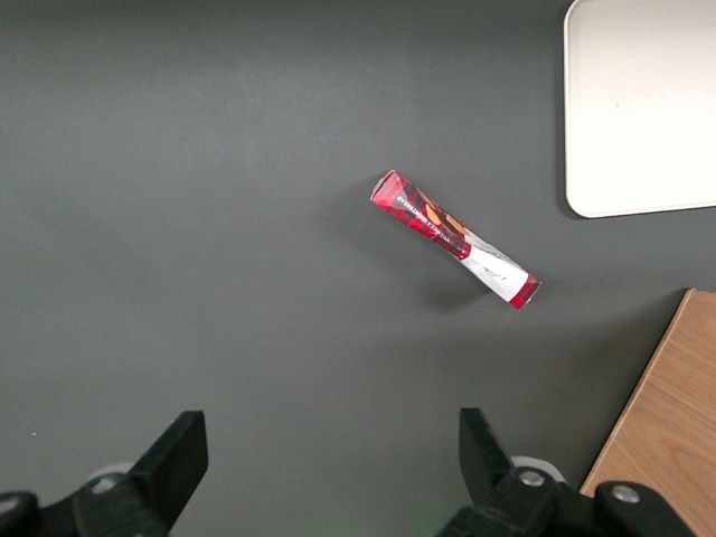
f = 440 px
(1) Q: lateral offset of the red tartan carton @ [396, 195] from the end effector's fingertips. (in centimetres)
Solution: right: 5.1
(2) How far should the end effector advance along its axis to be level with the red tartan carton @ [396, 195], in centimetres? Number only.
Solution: 31.1
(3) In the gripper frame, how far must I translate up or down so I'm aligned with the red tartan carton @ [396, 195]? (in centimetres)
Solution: up: 8.5
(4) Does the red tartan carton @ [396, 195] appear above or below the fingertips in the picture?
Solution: above
